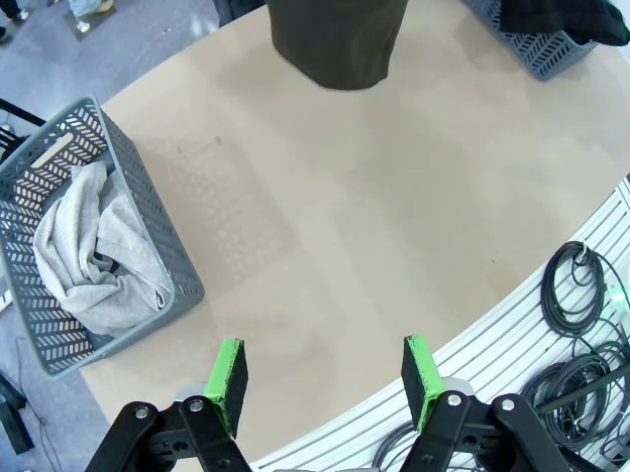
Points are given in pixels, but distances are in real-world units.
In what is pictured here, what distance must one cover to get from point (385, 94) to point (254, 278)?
32.1 cm

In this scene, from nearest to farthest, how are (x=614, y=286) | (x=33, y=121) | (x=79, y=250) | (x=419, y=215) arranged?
(x=79, y=250) → (x=419, y=215) → (x=614, y=286) → (x=33, y=121)

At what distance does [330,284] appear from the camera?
0.465 meters

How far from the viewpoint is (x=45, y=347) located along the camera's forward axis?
35.8 centimetres

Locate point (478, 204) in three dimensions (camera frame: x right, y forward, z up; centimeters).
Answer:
(22.8, 47.4, 4.5)

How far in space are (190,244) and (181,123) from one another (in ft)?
0.606

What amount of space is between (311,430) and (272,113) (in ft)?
1.451

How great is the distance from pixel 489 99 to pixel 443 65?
0.090 metres

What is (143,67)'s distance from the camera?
1509mm

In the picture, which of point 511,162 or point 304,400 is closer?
point 304,400

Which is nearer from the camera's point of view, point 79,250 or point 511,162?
point 79,250

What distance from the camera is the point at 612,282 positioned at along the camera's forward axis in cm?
58.8

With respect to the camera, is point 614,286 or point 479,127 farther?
point 614,286

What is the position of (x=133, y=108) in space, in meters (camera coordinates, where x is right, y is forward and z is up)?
(-0.291, 0.512, 0.205)

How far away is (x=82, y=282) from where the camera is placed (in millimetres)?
379

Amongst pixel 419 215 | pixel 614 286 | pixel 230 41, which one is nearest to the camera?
pixel 419 215

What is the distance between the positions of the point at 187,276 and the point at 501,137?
1.589 ft

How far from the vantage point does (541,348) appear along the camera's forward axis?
0.577 meters

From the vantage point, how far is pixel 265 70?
20.18 inches

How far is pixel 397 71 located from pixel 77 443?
1.949m

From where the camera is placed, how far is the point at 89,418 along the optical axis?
130.2 centimetres

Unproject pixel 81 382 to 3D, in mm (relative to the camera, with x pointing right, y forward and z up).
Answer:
(-1061, 1321, -665)

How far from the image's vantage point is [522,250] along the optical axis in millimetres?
464
